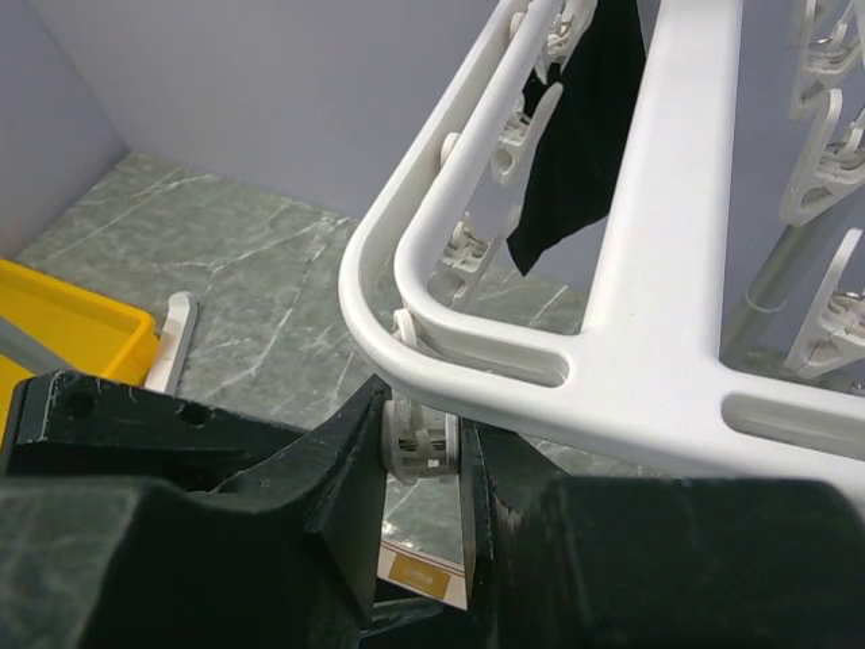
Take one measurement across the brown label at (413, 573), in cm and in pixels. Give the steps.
Actual size ≈ 5.7 cm
Edge pixels: (392, 564), (446, 587)
Size in the image = √((446 − 392)² + (587 − 564)²) = 59 px
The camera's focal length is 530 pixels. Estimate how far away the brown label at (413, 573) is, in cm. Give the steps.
Depth = focal length × actual size ÷ size in the image = 530 × 5.7 ÷ 59 = 51.2 cm
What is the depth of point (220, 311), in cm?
70.5
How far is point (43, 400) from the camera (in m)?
0.148
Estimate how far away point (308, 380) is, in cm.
63.6
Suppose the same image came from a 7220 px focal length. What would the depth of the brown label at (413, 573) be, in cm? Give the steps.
Depth = focal length × actual size ÷ size in the image = 7220 × 5.7 ÷ 59 = 697.5 cm
